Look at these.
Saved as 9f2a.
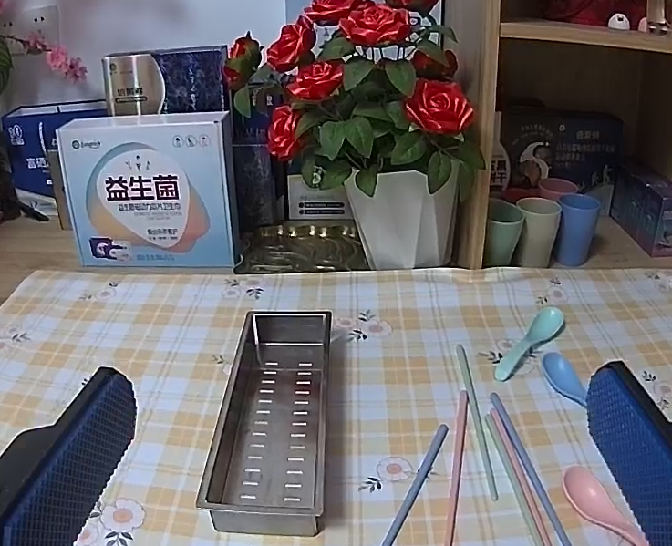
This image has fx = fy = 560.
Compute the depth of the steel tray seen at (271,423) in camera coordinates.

The depth of the steel tray seen at (271,423) is 53.8 cm.

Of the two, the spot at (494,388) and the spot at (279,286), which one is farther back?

Out of the spot at (494,388) and the spot at (279,286), the one further from the camera is the spot at (279,286).

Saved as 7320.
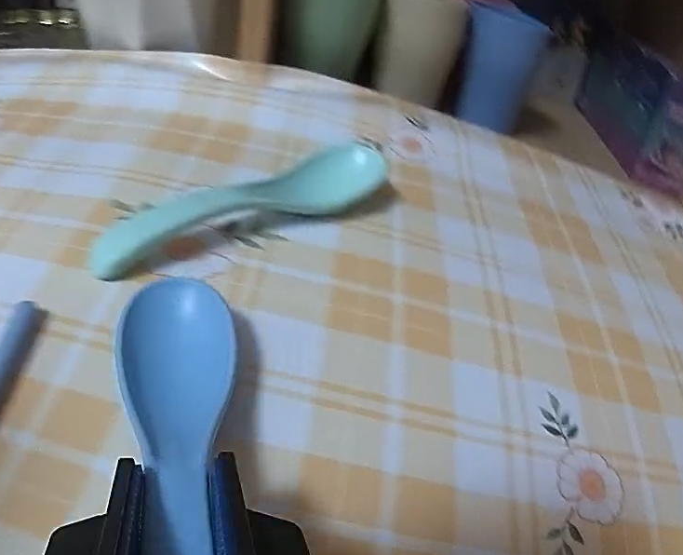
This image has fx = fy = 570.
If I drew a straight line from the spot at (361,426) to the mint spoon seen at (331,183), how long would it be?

As the crow flies, the spot at (361,426) to the mint spoon seen at (331,183) is 12.6 cm.

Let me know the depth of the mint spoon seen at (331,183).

The scene depth at the mint spoon seen at (331,183) is 26.5 cm.

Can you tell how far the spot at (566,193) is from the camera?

The spot at (566,193) has a depth from the camera of 36.3 cm.

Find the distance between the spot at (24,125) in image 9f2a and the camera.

Looking through the camera, the spot at (24,125) in image 9f2a is about 97.5 cm away.

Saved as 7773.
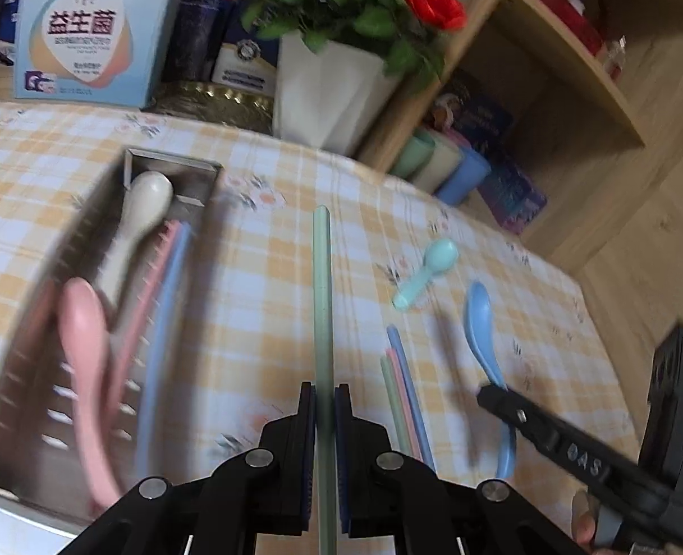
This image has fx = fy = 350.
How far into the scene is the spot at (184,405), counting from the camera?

The spot at (184,405) lies at roughly 18.0 cm from the camera.

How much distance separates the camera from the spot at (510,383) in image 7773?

Measured from the camera, the spot at (510,383) in image 7773 is 33.0 cm away.

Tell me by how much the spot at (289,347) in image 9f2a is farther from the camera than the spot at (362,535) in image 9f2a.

The front-to-back separation from the spot at (362,535) in image 9f2a back to the spot at (289,347) in image 9f2a is 23.2 cm.

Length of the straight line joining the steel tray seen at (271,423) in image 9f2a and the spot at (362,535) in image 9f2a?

The segment joining the steel tray seen at (271,423) in image 9f2a and the spot at (362,535) in image 9f2a has a length of 15.9 cm.

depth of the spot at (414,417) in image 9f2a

Looking through the camera, the spot at (414,417) in image 9f2a is about 54.5 cm away.

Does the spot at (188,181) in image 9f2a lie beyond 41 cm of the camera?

yep

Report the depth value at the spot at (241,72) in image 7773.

Seen from the camera, the spot at (241,72) in image 7773 lies at a depth of 56.5 cm.

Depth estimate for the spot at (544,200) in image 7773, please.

Judging by eye, the spot at (544,200) in image 7773 is 63.8 cm from the camera.

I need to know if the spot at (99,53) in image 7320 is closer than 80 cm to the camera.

yep

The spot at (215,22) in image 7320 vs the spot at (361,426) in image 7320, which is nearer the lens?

The nearer to the camera, of the spot at (215,22) in image 7320 and the spot at (361,426) in image 7320, is the spot at (361,426) in image 7320.

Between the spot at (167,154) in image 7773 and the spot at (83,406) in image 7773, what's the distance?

The distance separating the spot at (167,154) in image 7773 and the spot at (83,406) in image 7773 is roughly 21.9 cm.

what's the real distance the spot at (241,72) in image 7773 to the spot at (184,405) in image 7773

A string stretched from the spot at (241,72) in image 7773 to the spot at (184,405) in image 7773 would measure 61.9 cm.

